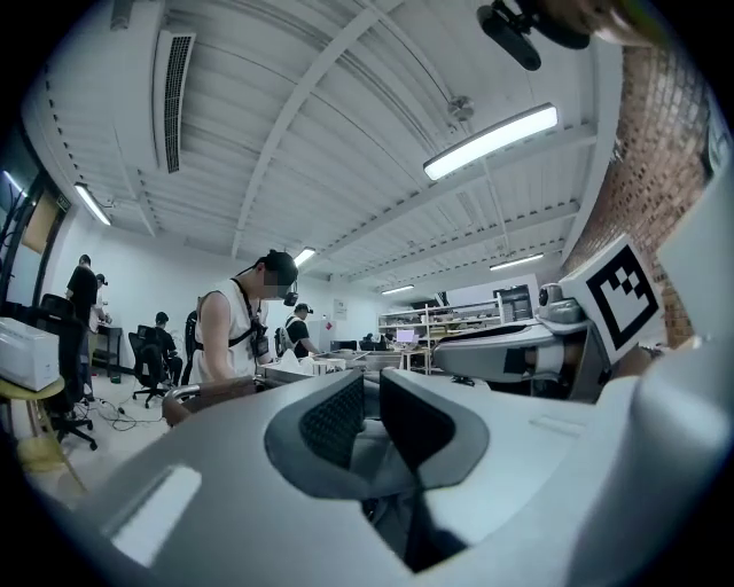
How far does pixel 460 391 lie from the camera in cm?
6.6

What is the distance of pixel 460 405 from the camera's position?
56 millimetres

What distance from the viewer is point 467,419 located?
0.159 ft

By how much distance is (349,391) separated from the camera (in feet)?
0.27

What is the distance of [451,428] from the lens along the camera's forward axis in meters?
0.05

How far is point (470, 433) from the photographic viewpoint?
41 millimetres

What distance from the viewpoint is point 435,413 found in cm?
5.9

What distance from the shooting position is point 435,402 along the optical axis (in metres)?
0.06

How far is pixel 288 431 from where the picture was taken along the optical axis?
0.157 ft
